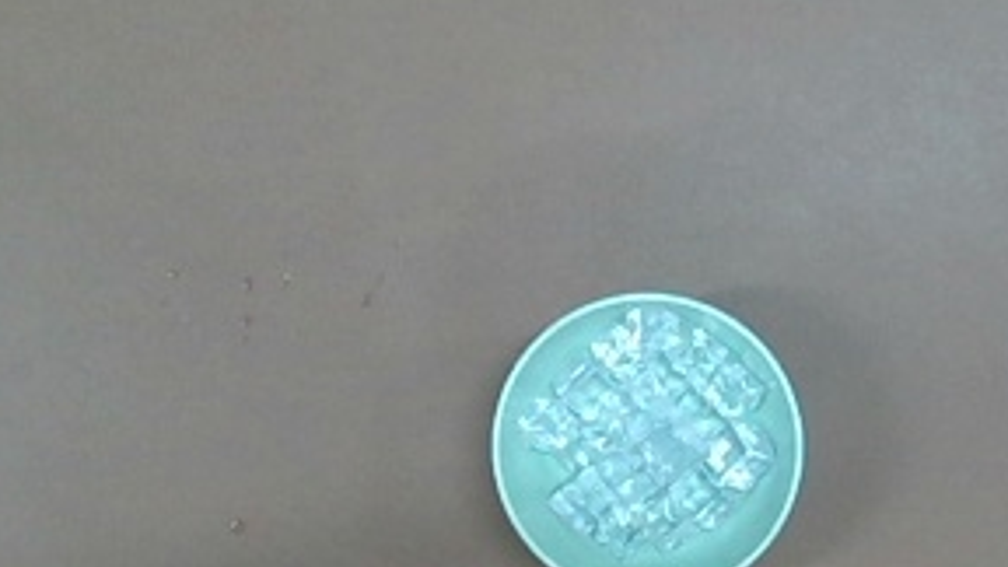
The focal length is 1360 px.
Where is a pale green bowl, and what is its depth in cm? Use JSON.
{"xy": [533, 491], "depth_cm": 60.6}
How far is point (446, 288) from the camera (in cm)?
63.1
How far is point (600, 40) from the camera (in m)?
0.619
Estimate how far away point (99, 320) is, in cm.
63.5
